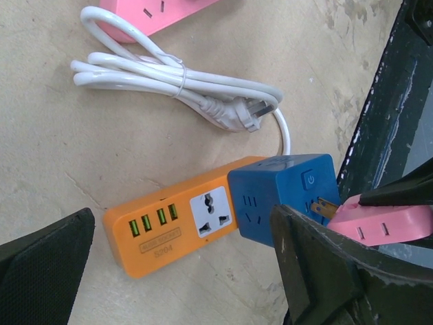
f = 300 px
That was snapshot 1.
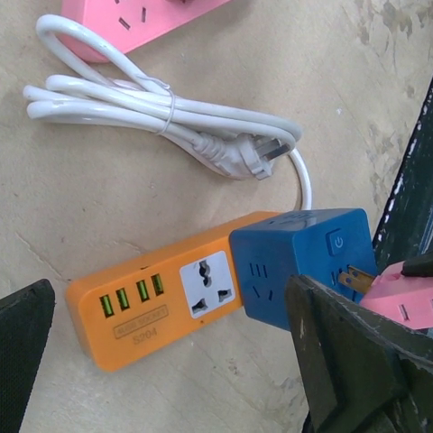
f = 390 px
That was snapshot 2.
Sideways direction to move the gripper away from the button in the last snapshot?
Left.

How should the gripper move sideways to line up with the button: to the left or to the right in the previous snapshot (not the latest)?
Right.

